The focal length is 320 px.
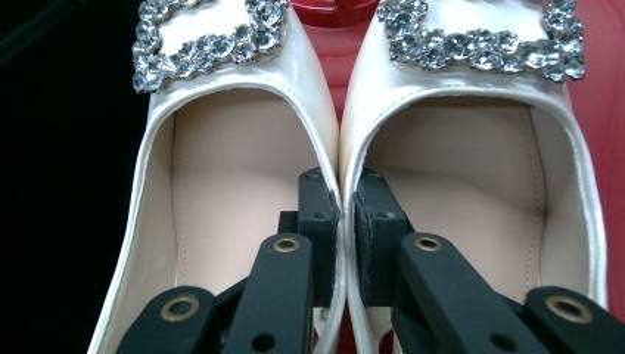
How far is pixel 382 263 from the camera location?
0.07 meters

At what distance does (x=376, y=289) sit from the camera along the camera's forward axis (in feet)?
0.25

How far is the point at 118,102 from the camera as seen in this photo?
1139mm

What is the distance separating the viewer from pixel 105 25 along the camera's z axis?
1.03m

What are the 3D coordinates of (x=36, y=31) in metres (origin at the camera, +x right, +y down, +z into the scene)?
(-0.806, -0.424, 0.933)

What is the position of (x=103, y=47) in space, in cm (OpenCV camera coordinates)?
(-68.9, -42.7, 105.5)

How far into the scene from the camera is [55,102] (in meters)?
1.01

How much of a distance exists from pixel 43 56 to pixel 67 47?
2.71 inches

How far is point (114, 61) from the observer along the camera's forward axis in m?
1.09

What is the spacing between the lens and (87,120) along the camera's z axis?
1.09 metres

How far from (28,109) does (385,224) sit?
1274 mm

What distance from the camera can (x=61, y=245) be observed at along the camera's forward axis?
1.04m

